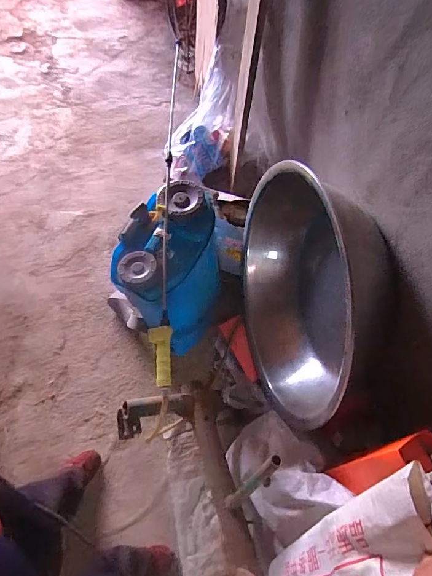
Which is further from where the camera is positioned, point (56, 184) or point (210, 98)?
point (56, 184)

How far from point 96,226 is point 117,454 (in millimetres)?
872

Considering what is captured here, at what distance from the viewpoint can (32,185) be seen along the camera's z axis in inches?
66.28

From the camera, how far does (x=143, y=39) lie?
2180 mm

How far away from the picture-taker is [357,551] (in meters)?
0.474

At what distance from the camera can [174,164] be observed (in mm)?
1486

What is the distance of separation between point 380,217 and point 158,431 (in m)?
0.847

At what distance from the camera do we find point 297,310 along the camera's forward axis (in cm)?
107.1

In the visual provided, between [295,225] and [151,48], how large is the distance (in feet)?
5.512

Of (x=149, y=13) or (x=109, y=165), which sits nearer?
(x=109, y=165)

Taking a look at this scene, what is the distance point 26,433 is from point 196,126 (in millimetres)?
1222

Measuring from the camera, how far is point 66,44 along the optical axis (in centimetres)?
217.5

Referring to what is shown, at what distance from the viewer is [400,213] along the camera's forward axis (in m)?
0.727

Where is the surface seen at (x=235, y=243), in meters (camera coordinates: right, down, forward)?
(0.068, -0.148, 1.266)

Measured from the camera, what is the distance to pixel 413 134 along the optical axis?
668 mm

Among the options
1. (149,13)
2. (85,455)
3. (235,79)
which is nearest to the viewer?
(85,455)

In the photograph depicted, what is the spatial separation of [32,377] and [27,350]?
9.7 cm

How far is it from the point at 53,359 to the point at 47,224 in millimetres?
592

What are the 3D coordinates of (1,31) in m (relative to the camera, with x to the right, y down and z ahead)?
(-1.199, -1.439, 2.263)

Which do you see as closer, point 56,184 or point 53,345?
point 53,345

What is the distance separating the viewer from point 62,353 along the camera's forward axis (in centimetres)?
129.6

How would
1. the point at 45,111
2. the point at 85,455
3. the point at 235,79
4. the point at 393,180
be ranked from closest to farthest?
the point at 393,180, the point at 85,455, the point at 235,79, the point at 45,111

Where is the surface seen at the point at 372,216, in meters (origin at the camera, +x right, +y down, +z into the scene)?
(0.350, -0.160, 0.830)
